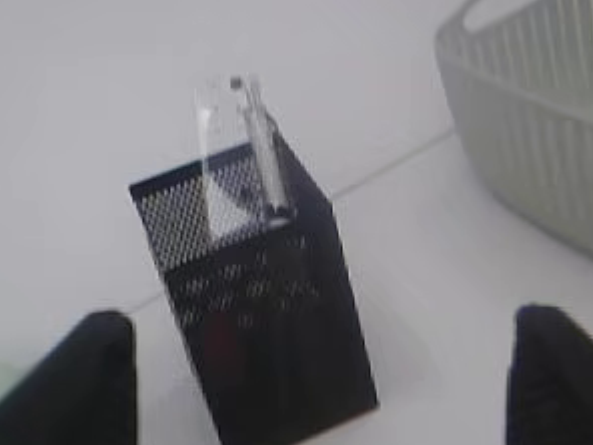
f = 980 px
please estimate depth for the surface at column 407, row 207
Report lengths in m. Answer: about 0.56 metres
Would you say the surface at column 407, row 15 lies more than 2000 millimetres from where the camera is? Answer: no
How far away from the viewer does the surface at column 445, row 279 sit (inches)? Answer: about 20 inches
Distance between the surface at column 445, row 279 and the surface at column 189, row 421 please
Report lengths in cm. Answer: about 14 centimetres
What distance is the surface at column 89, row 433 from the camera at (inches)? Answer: about 4 inches
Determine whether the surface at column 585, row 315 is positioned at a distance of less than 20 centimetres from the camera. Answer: no
